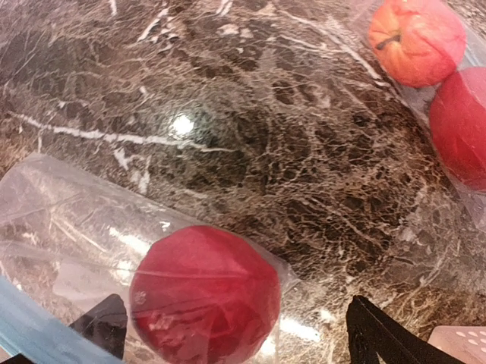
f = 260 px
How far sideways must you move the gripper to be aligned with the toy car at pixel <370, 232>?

I don't see the toy car anywhere in the frame.

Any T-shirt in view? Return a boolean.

false

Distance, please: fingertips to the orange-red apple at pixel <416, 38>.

16.8 centimeters

